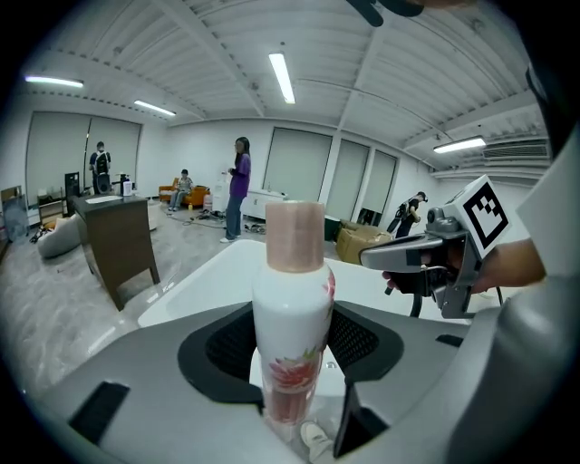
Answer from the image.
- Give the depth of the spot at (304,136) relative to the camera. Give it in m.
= 3.031
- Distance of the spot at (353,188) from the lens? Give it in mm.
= 3292
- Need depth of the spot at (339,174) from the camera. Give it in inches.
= 127.2
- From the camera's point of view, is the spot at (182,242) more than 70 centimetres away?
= yes
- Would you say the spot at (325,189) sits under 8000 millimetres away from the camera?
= yes
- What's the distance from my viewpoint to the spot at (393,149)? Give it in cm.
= 274.4
